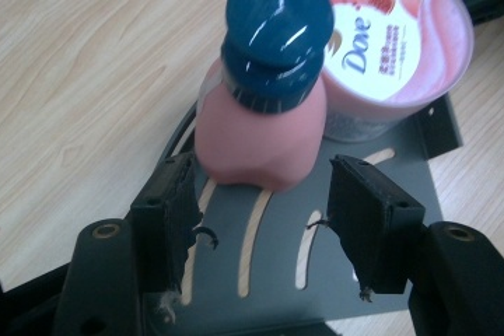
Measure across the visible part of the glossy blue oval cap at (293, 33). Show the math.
Real span ≈ 3.4 cm
Opposite edges: (227, 33), (331, 33)
Span in pixels = 331 − 227 = 104 px
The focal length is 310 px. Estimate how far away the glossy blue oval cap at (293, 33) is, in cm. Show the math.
Depth = focal length × real span ÷ span in pixels = 310 × 3.4 ÷ 104 = 10.1 cm
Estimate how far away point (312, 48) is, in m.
0.099
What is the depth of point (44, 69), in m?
0.252
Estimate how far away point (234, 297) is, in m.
0.212
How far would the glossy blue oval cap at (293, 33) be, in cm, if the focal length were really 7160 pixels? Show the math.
Depth = focal length × real span ÷ span in pixels = 7160 × 3.4 ÷ 104 = 234.1 cm
